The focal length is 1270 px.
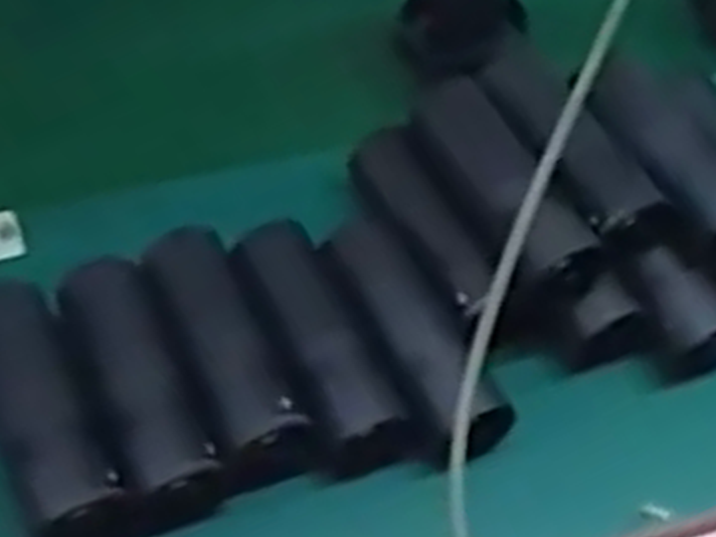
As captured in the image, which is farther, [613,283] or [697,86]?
[697,86]

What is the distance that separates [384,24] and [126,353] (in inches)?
16.32

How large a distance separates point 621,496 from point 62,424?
1.097 ft

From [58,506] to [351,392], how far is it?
6.88 inches

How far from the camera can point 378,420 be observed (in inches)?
28.46

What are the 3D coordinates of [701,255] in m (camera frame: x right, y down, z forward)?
(0.220, -0.008, 0.817)

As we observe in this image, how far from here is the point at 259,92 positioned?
1.028m

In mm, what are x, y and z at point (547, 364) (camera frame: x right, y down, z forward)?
(122, 62, 816)

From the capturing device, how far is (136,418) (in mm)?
701

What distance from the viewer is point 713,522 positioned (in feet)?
2.525

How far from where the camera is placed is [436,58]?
0.974 metres

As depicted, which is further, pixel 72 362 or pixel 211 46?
pixel 211 46

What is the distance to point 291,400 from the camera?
711 mm

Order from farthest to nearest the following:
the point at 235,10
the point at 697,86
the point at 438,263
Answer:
1. the point at 235,10
2. the point at 697,86
3. the point at 438,263

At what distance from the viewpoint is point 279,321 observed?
2.475ft

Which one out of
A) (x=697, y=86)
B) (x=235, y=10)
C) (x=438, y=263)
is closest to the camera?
(x=438, y=263)

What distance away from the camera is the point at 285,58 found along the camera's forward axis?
1.026 metres

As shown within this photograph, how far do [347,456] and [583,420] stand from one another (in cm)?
16.1

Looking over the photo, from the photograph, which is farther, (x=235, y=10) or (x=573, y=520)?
(x=235, y=10)

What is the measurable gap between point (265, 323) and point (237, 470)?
89mm

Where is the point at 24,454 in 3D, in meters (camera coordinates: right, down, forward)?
(-0.183, 0.102, 0.692)

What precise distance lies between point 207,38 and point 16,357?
1.214 feet

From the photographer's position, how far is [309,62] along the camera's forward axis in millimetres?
1025
